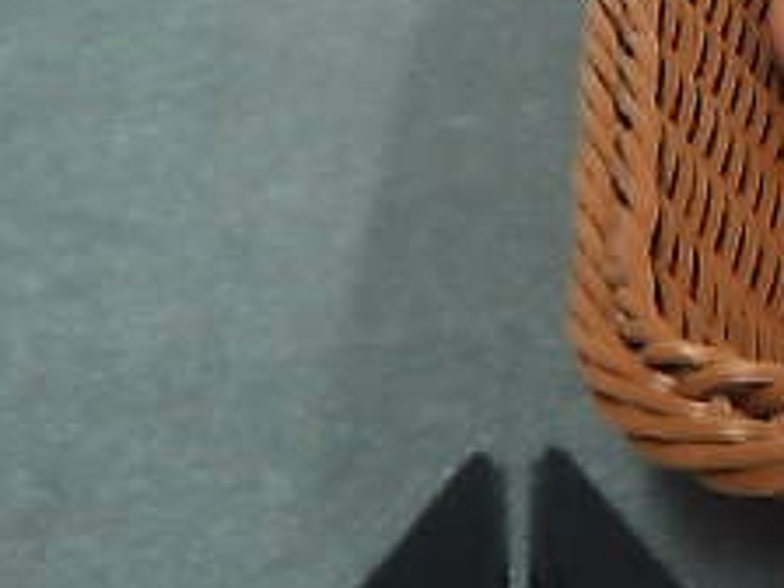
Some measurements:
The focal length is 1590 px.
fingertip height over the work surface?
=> 0.113 m
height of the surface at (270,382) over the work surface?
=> 0.000 m
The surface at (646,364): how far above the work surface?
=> 0.062 m
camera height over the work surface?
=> 0.205 m
